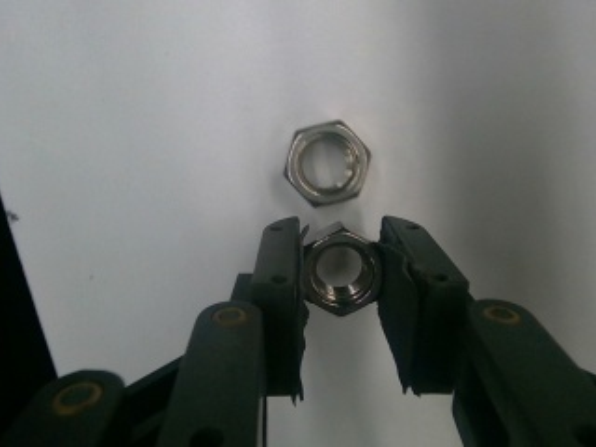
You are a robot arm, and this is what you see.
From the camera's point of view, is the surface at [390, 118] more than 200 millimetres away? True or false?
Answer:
false
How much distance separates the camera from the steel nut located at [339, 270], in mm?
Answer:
98 millimetres
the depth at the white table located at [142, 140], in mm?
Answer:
114 millimetres
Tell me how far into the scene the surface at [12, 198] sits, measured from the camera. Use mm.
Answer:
115 millimetres
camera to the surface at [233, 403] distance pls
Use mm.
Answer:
52 millimetres
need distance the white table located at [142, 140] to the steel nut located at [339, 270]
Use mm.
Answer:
66 millimetres
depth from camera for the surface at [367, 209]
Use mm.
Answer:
117 millimetres
